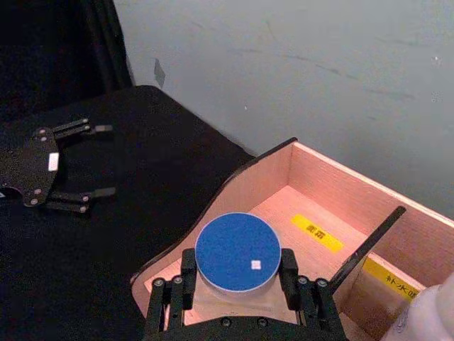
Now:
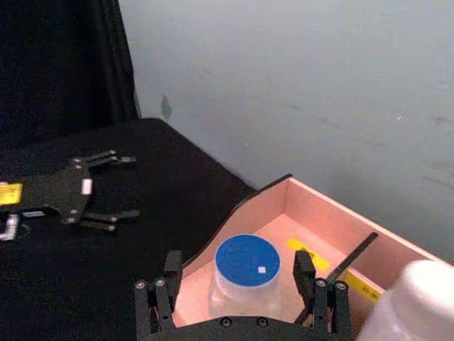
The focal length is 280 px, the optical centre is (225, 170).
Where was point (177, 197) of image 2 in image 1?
[171, 170]
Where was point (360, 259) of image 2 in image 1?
[384, 241]
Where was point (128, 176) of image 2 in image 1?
[117, 149]
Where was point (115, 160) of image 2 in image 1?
[87, 129]
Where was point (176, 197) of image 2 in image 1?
[170, 170]
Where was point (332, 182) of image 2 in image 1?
[345, 146]
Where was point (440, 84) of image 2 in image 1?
out of view
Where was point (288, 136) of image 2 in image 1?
[293, 94]
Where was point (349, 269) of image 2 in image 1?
[369, 254]
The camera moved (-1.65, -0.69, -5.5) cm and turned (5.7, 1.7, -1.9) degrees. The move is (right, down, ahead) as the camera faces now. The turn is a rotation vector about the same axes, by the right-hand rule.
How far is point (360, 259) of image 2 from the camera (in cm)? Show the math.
Match in image 1: (384, 241)
Lens distortion: small
With the camera's turn undone = (384, 241) rotated by (-5.7, -1.7, 1.9) degrees = (375, 275)
Shift in y = 275 − 259 = 16 px
Pixels from centre = 275 − 170 = 105 px
Depth = (focal length × move down − pixels from centre × move ahead) / shift = (280 × (-0.69) − 105 × (-5.5)) / 16 = (-193.2 − (-577.5)) / 16 = 384.3 / 16 = 24.0 cm
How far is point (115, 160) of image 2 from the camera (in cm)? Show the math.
Match in image 1: (87, 129)
Lens distortion: small
With the camera's turn undone = (87, 129) rotated by (-5.7, -1.7, 1.9) degrees = (79, 152)
Shift in x = 79 − 115 = -36 px
Pixels from centre = 79 − 225 = -146 px
Depth = (focal length × move right − pixels from centre × move ahead) / shift = (280 × (-1.65) − (-146) × (-5.5)) / (-36) = (-462 − 803) / (-36) = -1265 / (-36) = 35.1 cm
